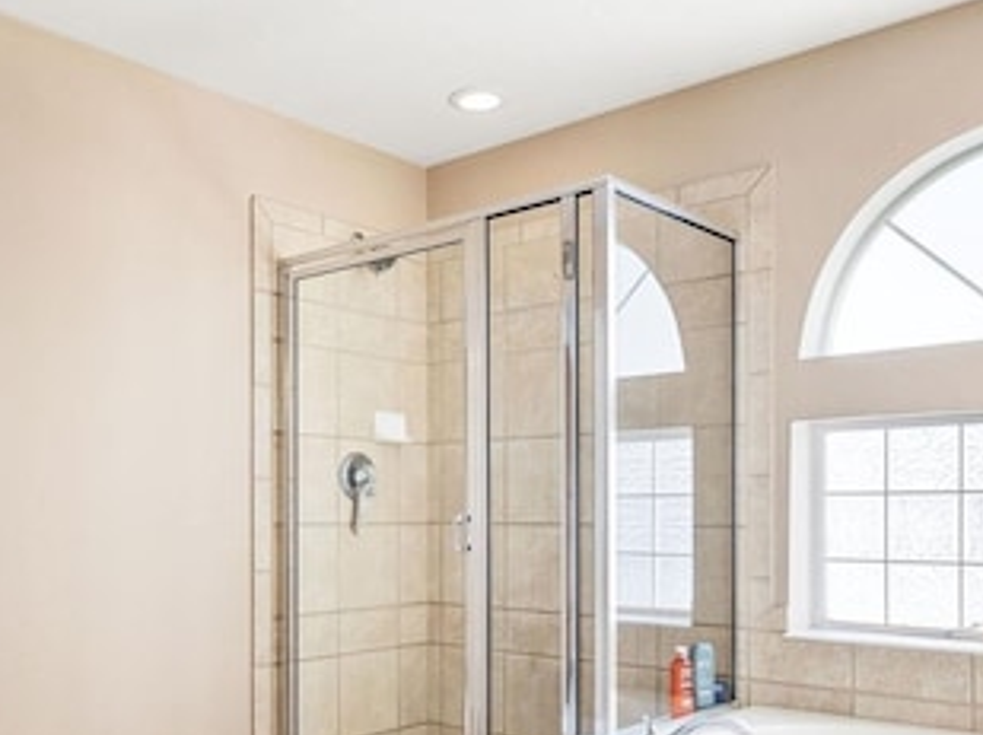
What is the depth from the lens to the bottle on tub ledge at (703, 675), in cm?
313.1
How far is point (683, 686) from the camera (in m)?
3.047
